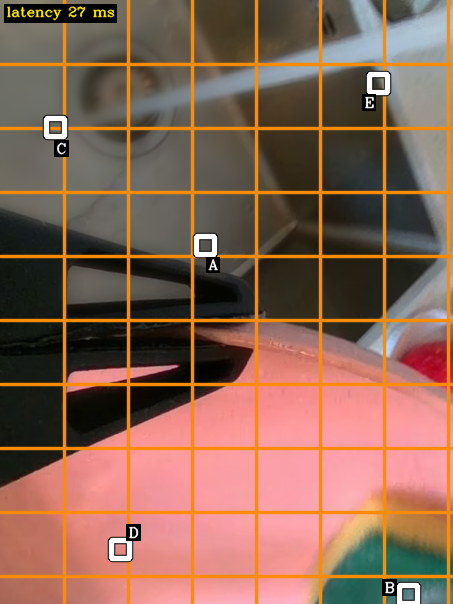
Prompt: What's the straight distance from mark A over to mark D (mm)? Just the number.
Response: 441

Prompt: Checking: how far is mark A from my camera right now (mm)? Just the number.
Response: 626

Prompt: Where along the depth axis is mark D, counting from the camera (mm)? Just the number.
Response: 212

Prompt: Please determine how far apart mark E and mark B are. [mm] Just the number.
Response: 400

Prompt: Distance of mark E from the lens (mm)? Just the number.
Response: 470

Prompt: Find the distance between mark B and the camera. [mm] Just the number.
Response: 187

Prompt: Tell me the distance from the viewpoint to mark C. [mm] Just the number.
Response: 515

